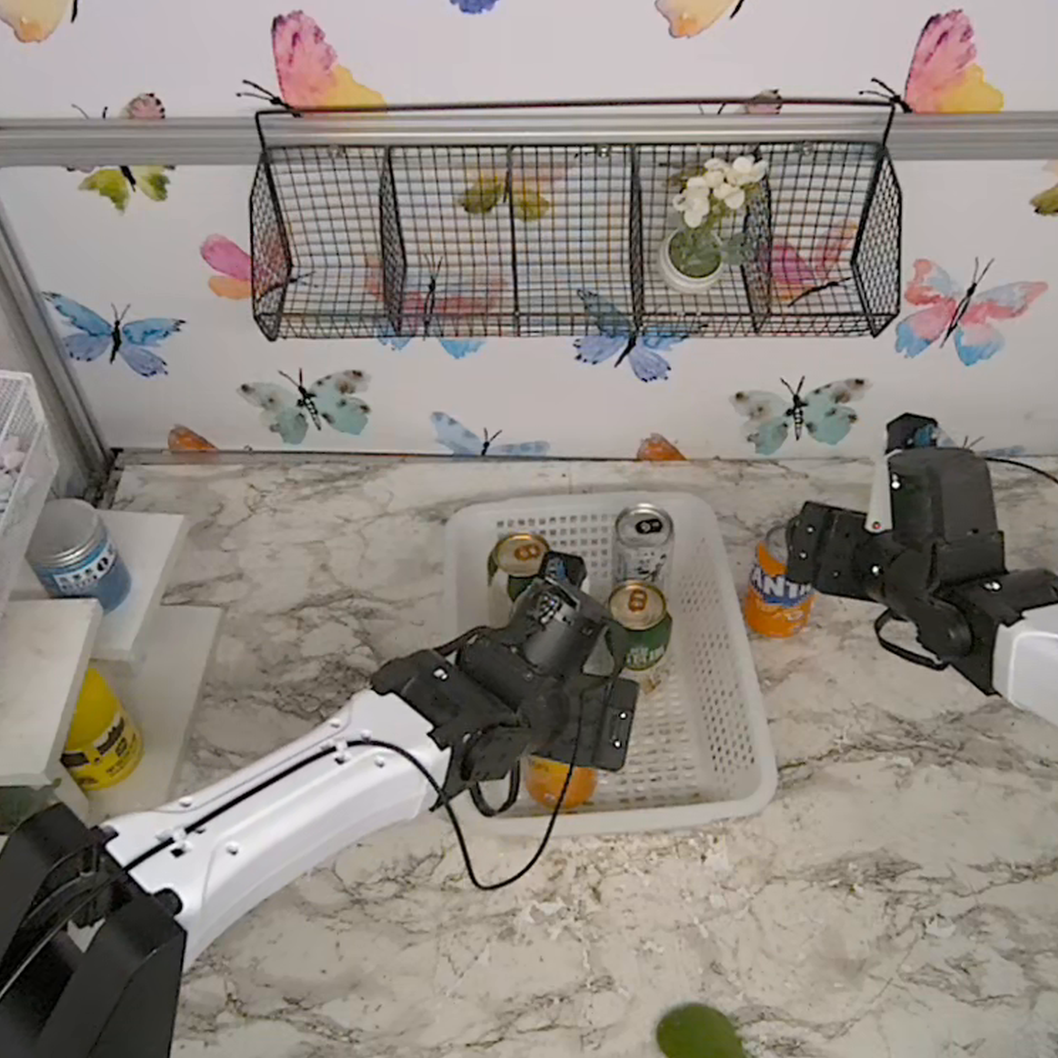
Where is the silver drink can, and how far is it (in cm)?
(643, 532), 97.5 cm
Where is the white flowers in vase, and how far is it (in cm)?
(713, 199), 90.5 cm
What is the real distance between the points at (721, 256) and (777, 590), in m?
0.313
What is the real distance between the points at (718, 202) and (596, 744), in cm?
46.9
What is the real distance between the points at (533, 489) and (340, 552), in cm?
22.7
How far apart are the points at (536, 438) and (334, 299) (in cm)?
31.6
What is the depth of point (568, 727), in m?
0.773
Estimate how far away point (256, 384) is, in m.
1.198
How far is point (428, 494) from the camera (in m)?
1.202
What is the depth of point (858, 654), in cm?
106.7
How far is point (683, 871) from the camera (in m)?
0.923
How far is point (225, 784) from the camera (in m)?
0.515
